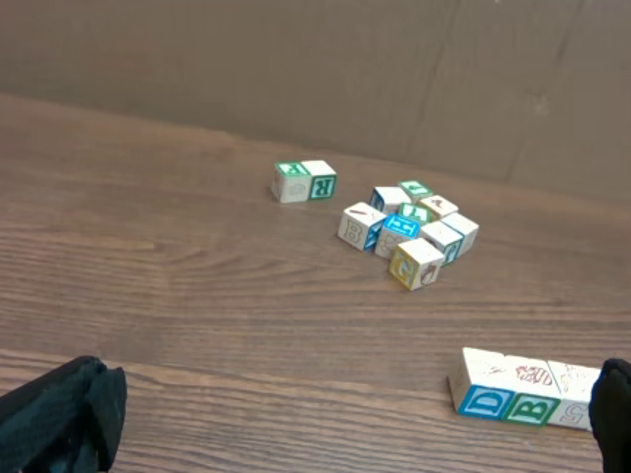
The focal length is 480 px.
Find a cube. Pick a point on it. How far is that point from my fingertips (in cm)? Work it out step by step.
Where the fingertips would meet: pixel (337, 385), depth ~ 9.5 cm
Cube: pixel (361, 221), depth ~ 42.8 cm
Ahead = object depth - fingertip depth = 42.8 - 9.5 = 33.3 cm
Right of the fingertips ~ 1.8 cm
Down from the fingertips ~ -3.1 cm
Total distance = sqrt(ahead**2 + right**2 + down**2) = sqrt(33.3**2 + 1.8**2 + (-3.1)**2) = 33.5 cm
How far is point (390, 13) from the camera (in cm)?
55.0
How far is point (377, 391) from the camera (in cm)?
30.4
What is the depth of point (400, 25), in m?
0.56
